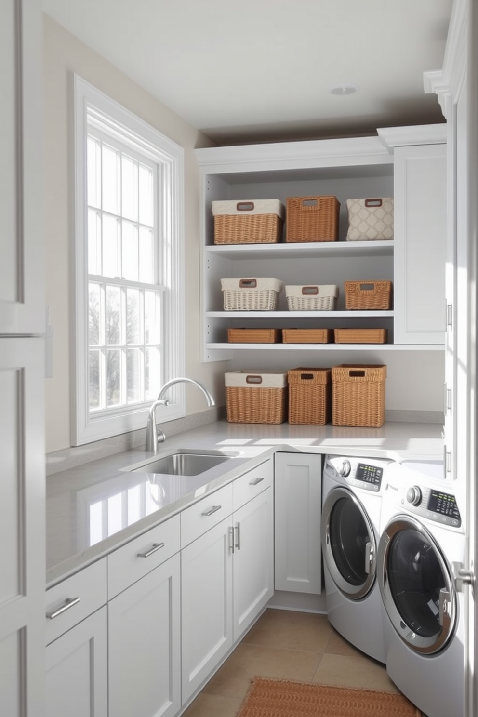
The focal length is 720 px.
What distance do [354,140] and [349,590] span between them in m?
2.30

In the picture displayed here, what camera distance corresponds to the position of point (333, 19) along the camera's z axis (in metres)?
2.66

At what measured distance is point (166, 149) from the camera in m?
3.63

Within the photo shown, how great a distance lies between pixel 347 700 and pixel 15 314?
2157 millimetres

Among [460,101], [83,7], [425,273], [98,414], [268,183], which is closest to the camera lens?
[460,101]

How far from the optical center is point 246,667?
9.95ft

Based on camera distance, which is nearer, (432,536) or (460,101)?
(460,101)

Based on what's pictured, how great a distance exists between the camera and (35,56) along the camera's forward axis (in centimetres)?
141

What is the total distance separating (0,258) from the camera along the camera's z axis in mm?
1325

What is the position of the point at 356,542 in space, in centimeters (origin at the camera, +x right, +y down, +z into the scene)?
(54, 85, 329)

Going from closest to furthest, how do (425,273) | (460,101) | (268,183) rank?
(460,101) → (425,273) → (268,183)

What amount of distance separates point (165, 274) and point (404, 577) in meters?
1.92

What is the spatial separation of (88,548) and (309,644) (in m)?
1.76

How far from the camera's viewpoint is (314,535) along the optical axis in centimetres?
351

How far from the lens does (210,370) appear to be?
435 cm

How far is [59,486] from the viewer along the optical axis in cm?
254

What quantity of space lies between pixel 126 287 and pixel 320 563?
1.64m

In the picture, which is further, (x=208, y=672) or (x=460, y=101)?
(x=208, y=672)

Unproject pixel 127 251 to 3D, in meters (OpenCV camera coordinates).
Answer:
(-0.54, -0.51, 3.44)

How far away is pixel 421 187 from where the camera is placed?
145 inches

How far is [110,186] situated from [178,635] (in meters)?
1.95

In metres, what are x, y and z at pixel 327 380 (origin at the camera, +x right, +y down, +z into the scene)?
(0.52, 0.13, 4.16)

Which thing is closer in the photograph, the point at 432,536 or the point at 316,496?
the point at 432,536
